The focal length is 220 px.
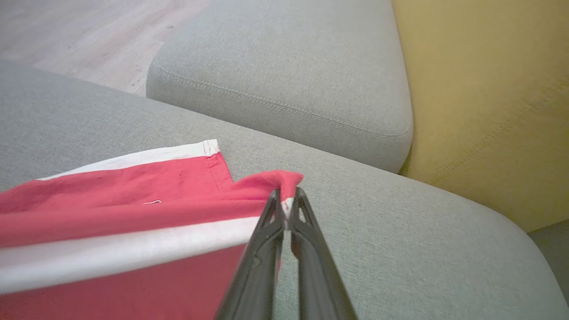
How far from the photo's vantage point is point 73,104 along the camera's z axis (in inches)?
10.68

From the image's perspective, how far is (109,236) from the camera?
0.16m

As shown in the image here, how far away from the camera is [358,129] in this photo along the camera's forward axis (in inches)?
16.21

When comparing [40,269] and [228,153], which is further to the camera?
[228,153]

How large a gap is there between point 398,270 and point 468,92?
0.34m

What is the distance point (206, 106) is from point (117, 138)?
7.73 inches

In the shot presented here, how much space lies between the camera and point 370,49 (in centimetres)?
52.7

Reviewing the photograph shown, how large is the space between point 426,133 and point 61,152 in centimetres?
56.6

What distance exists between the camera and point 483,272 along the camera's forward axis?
24.4cm

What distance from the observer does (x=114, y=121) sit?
26.5 cm

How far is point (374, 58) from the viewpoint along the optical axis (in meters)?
0.51

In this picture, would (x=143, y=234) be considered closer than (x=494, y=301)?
Yes

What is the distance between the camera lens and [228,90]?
40.4 cm

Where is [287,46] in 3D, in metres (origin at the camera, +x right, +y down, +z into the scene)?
(0.006, -0.276, 0.454)

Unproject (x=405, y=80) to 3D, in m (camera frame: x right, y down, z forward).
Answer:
(0.289, -0.234, 0.518)

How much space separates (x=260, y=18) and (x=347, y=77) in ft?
0.83

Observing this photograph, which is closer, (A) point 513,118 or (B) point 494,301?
(B) point 494,301
